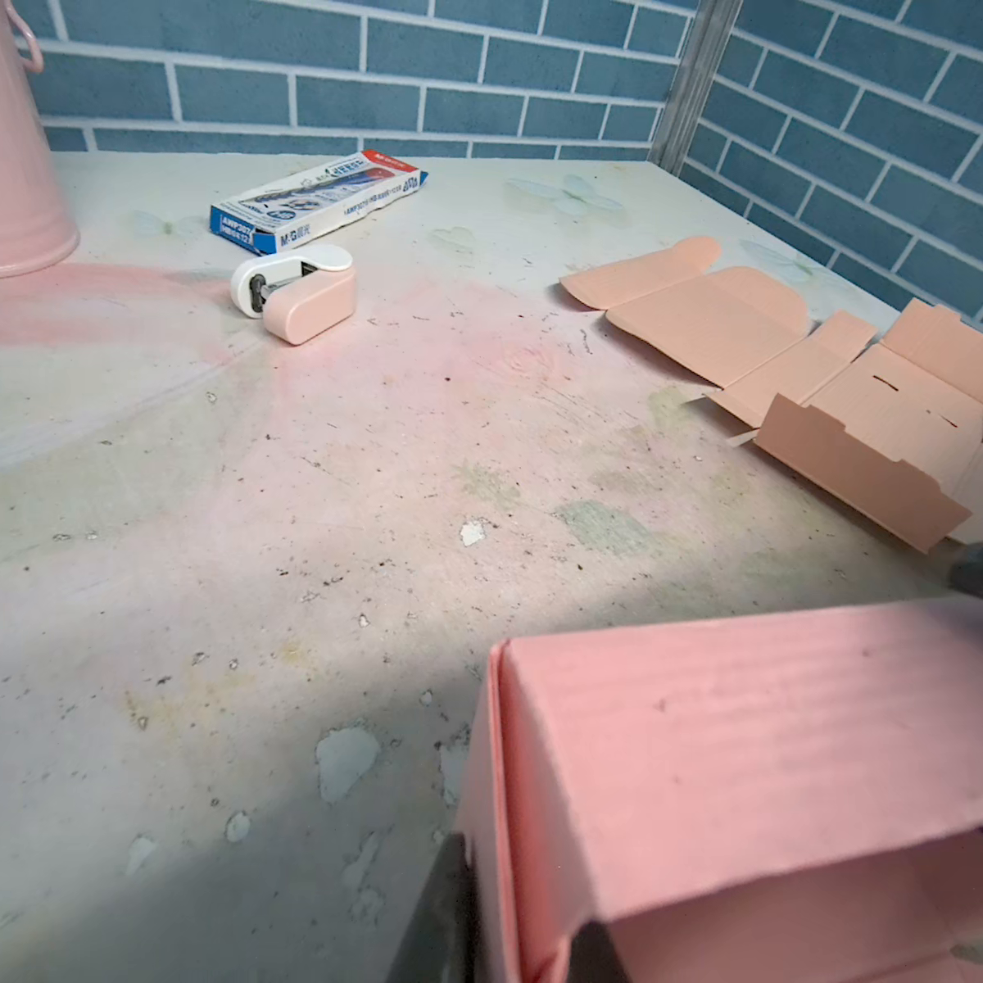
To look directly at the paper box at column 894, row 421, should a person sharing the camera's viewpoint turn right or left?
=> right
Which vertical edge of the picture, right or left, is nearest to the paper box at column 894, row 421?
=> right
